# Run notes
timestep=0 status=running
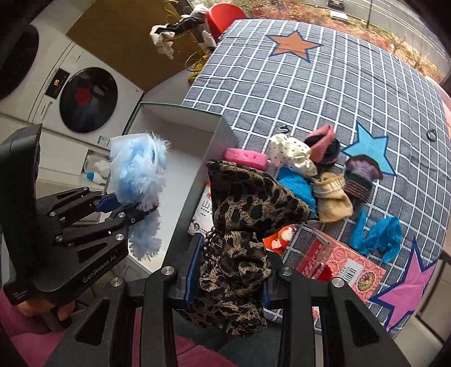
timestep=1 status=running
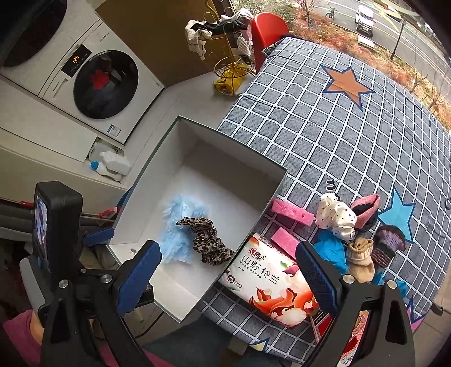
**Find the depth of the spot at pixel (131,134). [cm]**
121.0cm

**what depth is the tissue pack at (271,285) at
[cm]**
22.2cm

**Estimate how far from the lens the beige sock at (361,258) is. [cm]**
20.9cm

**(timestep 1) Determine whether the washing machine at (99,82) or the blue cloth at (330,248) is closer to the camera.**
the blue cloth

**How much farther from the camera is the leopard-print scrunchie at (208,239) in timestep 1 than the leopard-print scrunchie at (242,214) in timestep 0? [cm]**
19.0cm

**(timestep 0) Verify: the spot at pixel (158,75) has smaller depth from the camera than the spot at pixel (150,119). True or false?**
false

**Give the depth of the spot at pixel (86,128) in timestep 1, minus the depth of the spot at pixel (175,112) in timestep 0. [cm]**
52.3cm

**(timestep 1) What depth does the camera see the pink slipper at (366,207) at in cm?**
21.5cm

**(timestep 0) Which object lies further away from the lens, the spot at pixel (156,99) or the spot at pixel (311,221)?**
the spot at pixel (156,99)

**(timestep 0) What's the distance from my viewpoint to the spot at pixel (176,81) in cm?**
115.8cm

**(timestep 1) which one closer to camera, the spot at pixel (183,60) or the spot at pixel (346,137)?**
the spot at pixel (346,137)

